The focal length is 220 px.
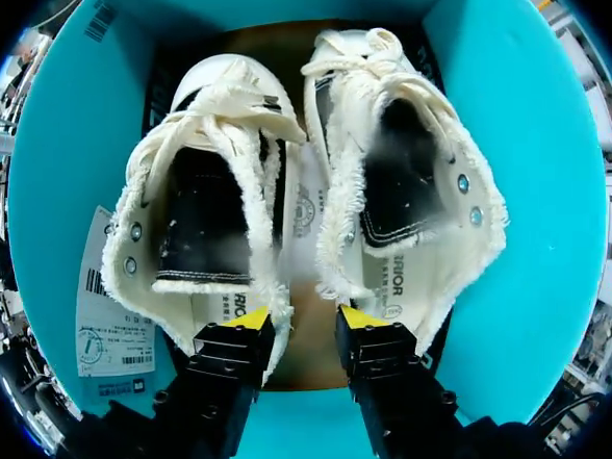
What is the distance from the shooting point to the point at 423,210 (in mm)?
86

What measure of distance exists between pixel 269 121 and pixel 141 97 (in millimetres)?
129

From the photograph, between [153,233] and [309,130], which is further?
[309,130]

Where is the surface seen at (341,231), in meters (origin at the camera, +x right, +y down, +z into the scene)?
(0.013, 0.001, 0.078)

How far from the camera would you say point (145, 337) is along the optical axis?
11.7cm

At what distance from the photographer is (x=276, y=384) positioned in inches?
7.38

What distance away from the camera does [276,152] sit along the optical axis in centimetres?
12.0

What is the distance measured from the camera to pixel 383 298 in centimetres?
15.2

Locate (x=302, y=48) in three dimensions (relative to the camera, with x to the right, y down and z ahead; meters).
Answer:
(-0.004, -0.168, 0.153)

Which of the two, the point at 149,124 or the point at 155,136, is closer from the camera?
the point at 155,136

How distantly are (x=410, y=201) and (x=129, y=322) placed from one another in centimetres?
18.6

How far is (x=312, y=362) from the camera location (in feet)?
0.604

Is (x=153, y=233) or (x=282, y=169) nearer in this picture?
(x=153, y=233)

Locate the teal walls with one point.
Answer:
[67, 137]

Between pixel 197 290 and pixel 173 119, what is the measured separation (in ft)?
0.309

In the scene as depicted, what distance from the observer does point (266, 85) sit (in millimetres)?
116

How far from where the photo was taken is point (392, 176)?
0.308 feet

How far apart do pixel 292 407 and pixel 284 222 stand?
180mm
